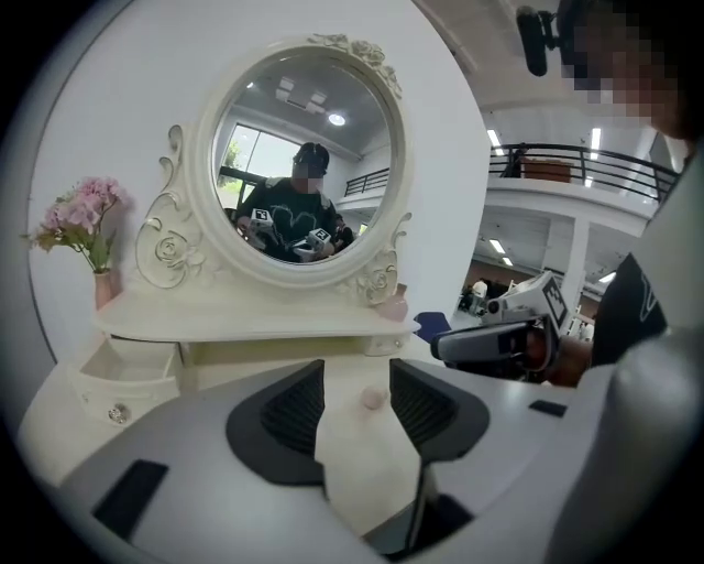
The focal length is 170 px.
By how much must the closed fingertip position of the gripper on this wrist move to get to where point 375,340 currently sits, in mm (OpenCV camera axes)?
(46, 101, 300)

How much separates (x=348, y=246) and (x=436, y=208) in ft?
1.280

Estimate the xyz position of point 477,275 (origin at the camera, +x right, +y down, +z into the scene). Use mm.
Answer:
(3649, -145, 4258)

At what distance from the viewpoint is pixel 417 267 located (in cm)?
60.3

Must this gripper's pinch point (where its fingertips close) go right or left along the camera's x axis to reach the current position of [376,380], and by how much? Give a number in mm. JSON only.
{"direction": "right", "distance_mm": 42}

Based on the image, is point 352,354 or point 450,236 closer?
point 352,354

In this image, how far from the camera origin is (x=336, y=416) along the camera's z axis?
22.7 centimetres

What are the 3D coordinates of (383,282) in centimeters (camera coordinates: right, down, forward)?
(8.6, 0.5, 49.2)

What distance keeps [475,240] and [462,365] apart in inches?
41.91

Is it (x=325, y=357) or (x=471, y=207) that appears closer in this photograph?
(x=325, y=357)

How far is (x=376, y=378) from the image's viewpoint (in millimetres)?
344

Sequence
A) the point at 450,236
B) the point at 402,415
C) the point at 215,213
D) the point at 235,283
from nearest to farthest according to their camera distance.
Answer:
the point at 402,415
the point at 215,213
the point at 235,283
the point at 450,236

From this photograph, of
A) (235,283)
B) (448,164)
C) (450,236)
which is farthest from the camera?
(450,236)

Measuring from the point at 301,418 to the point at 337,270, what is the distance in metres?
0.352

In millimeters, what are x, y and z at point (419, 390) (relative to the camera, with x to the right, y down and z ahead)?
(30, 50, 65)

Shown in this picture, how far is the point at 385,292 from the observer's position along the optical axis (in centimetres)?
51.4

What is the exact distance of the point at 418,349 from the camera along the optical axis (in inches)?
20.34

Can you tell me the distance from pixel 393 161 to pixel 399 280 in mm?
386

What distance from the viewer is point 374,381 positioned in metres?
0.332

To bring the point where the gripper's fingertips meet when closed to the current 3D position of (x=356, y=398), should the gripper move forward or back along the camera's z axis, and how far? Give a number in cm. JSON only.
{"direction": "forward", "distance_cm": 16.7}

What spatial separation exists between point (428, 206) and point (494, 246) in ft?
14.441

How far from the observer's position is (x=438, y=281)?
29.36 inches

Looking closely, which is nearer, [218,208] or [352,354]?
[218,208]

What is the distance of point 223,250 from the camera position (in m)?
0.262

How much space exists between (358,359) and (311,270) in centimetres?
24.8

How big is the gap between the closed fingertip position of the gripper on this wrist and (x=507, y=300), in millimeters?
202

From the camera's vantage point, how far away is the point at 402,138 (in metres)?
0.387
